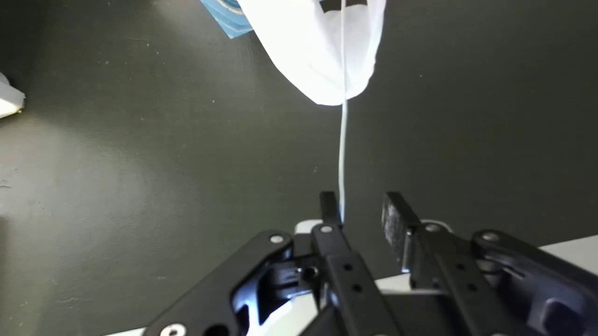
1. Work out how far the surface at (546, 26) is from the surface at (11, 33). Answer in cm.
It's about 55.6 centimeters.
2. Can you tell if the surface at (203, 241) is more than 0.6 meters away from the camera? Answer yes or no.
No.
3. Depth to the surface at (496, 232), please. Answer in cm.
Close to 12.2 centimeters.
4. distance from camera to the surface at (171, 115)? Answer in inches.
Close to 12.7 inches.
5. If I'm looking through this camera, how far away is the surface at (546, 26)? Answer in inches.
Around 10.1 inches.
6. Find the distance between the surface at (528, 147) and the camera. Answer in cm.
Estimated at 23.7 centimeters.
